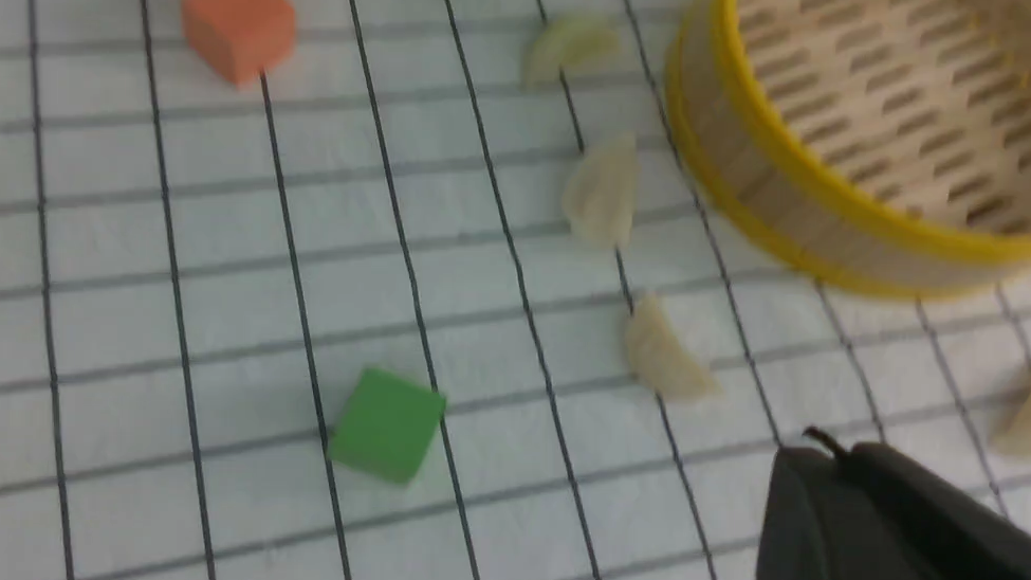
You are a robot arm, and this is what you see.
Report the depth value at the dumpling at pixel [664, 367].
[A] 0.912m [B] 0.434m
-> [B] 0.434m
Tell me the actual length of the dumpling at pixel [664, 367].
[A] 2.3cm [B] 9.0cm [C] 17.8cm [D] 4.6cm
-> [D] 4.6cm
